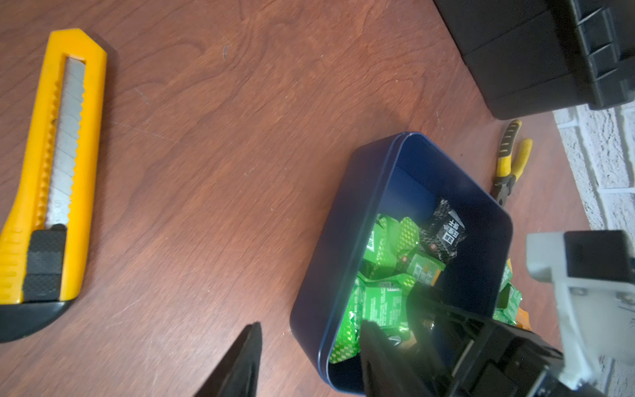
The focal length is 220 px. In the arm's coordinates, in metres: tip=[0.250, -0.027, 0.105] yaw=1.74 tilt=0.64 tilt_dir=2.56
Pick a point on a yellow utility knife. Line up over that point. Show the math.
Yellow utility knife: pixel (58, 165)
Spot straight below the gripper: (261, 267)
Gap right in the picture: about -0.112 m
Gap up in the picture: about 0.070 m
Picture right, in the arm's axes = (cos(yaw), sin(yaw)) = (cos(1.74), sin(1.74)) = (-0.168, 0.986)
Picture up, in the arm's axes = (-sin(yaw), cos(yaw)) = (-0.986, -0.168)
Move = gap right * picture right + gap up * picture up = -0.112 * (-0.168, 0.986) + 0.070 * (-0.986, -0.168) = (-0.050, -0.122) m
Goal = tip + move = (0.250, -0.027) + (-0.050, -0.122) = (0.200, -0.149) m
Distance to move = sqrt((-0.050)^2 + (-0.122)^2) = 0.132 m
Lined up before moving (within 0.02 m)? 0.132 >= 0.02, so no
